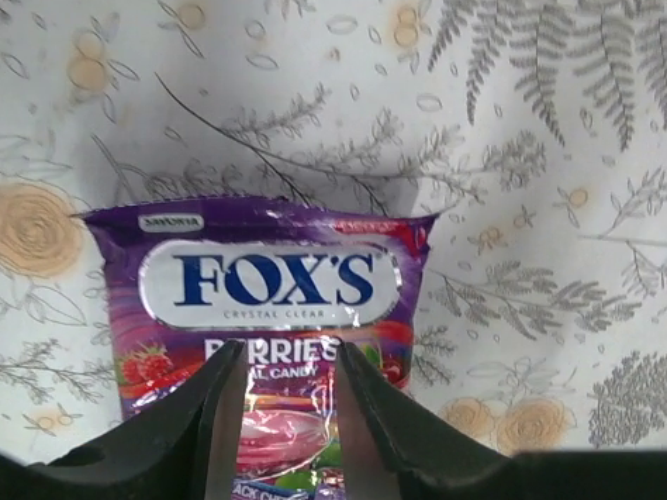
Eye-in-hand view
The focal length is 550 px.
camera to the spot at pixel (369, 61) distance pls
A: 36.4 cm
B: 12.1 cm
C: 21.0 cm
C: 21.0 cm
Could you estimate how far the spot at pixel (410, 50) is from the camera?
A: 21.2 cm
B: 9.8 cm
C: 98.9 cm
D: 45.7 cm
A: 21.2 cm
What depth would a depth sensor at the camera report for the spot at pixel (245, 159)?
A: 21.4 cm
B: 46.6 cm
A: 21.4 cm
